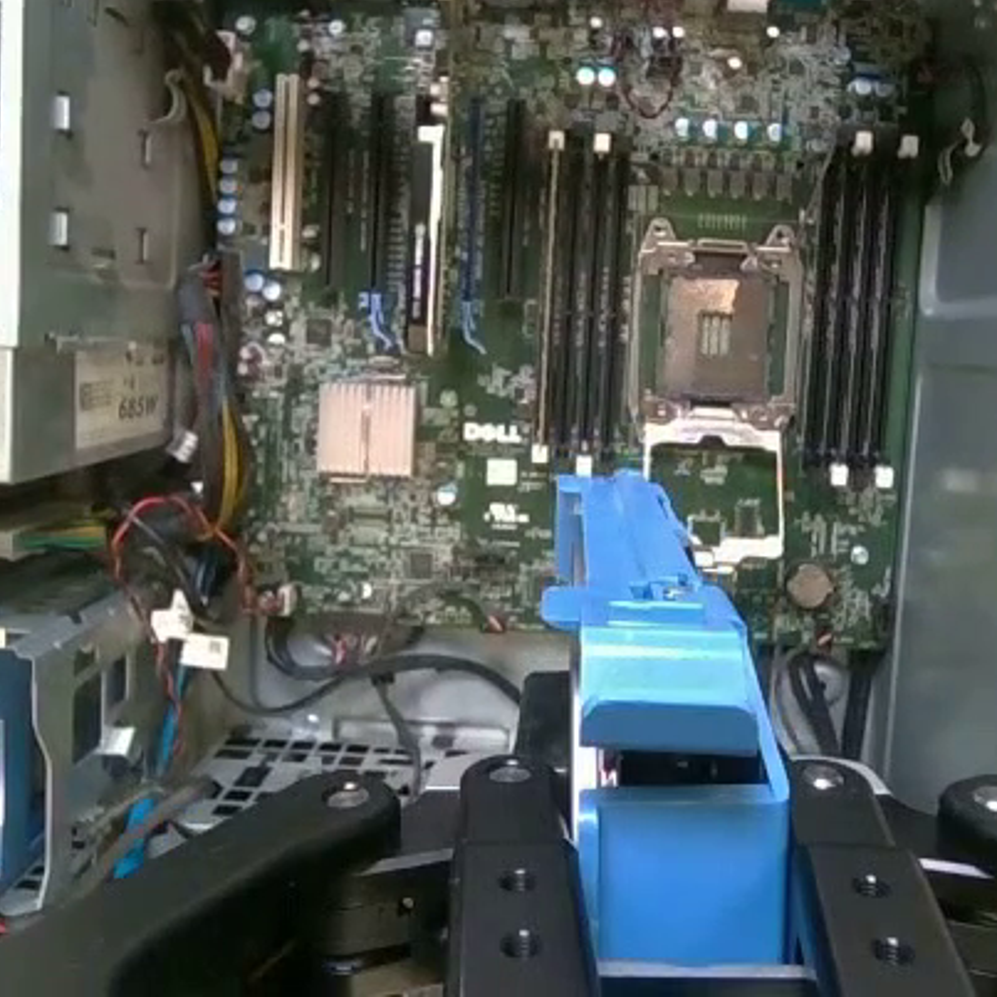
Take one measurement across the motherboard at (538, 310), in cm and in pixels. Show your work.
Real span: about 30.8 cm
Opposite edges: (239, 301), (909, 323)
Span in pixels = sqrt((909 - 239)^2 + (323 - 301)^2) = 670 px
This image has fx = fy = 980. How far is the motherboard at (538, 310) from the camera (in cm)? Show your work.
Distance = focal length * real span / span in pixels = 980 * 30.8 / 670 = 45.1 cm
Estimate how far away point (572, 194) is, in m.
0.446
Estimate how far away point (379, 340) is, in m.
0.455
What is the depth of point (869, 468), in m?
0.451
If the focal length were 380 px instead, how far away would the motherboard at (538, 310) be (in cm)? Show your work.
Distance = focal length * real span / span in pixels = 380 * 30.8 / 670 = 17.5 cm
